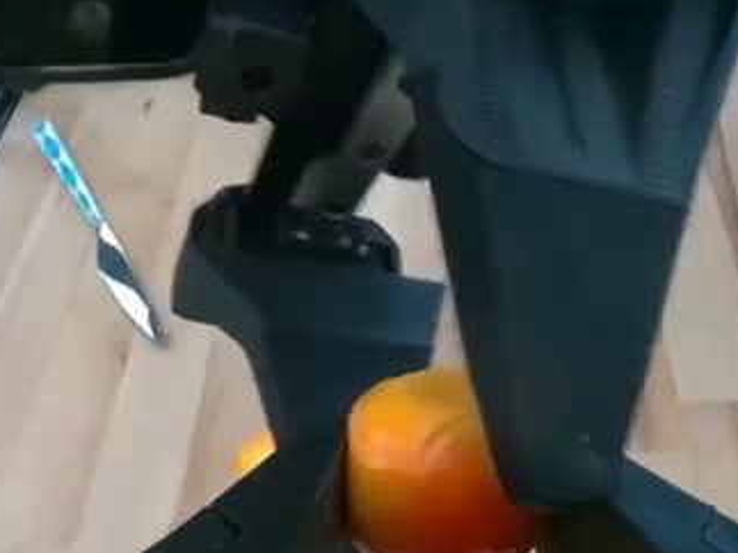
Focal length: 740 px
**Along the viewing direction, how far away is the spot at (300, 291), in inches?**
6.2 in

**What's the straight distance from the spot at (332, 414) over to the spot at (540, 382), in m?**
0.072 m

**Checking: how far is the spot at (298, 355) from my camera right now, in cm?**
14.6 cm

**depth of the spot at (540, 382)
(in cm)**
7.6 cm

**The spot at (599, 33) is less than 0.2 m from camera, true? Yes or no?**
yes

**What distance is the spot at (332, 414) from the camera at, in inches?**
5.6 in

